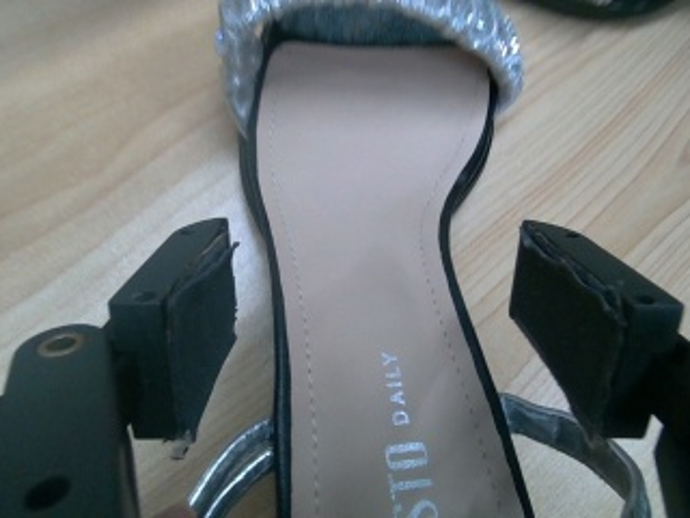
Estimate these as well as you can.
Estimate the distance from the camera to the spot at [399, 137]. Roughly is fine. 0.15 metres
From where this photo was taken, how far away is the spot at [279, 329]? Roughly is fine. 0.11 metres
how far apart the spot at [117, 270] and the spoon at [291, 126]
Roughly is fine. I can't find the spoon in this picture.
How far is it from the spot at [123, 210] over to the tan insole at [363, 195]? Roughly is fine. 0.08 metres
